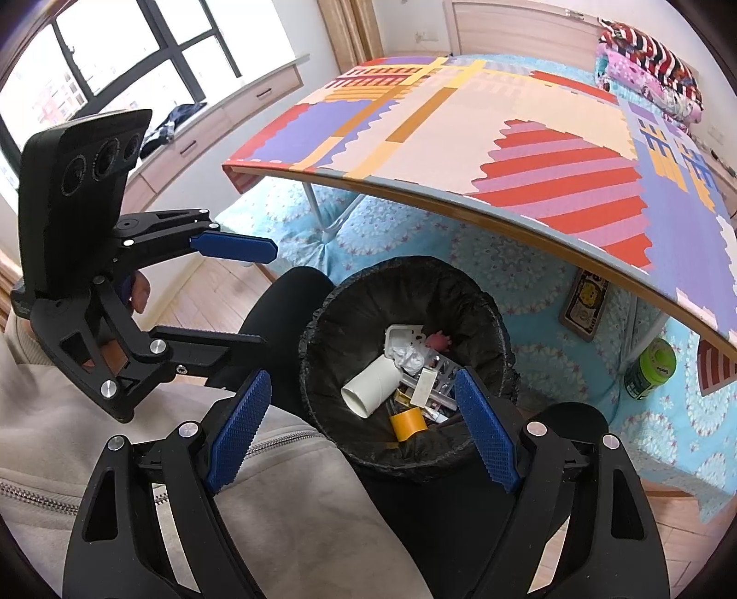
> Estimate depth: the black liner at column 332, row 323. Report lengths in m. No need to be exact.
Somewhere near 0.35 meters.
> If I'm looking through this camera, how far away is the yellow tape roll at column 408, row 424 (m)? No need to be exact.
About 0.37 meters from the camera.
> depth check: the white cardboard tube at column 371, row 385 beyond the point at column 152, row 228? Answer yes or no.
yes
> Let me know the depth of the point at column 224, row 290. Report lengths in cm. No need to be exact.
Roughly 129 centimeters.
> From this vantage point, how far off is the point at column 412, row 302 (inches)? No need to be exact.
Close to 15 inches.
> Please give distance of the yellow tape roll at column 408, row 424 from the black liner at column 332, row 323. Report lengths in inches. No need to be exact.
Somewhere around 7 inches.
